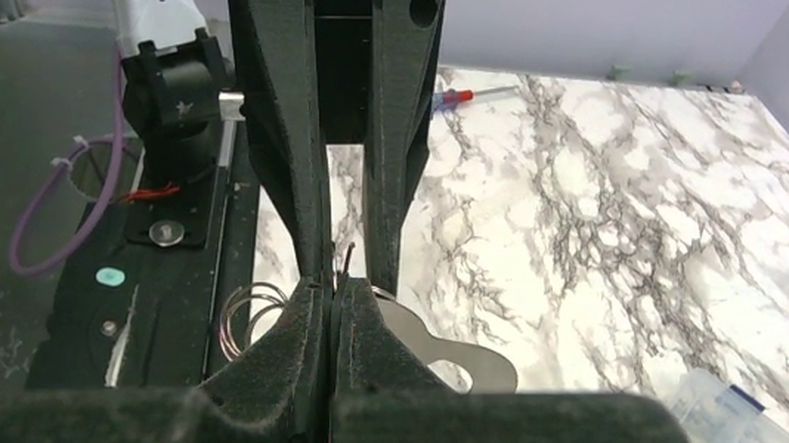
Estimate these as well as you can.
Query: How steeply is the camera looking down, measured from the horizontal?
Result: About 47°
